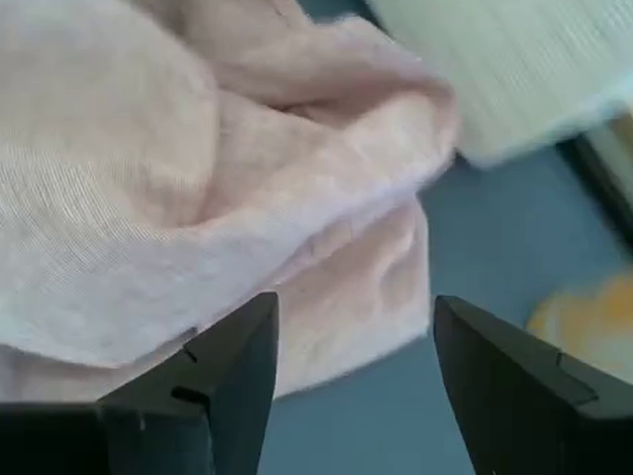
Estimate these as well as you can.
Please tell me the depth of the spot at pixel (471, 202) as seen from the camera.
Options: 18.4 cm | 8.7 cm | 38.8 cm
38.8 cm
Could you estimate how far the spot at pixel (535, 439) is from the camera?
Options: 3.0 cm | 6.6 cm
6.6 cm
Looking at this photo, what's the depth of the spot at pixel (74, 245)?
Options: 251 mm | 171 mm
171 mm
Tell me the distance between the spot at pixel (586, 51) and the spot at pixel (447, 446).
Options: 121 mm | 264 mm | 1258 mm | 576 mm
264 mm
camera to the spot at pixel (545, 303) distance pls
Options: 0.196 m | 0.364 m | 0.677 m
0.364 m
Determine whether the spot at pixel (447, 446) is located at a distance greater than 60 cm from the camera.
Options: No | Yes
No
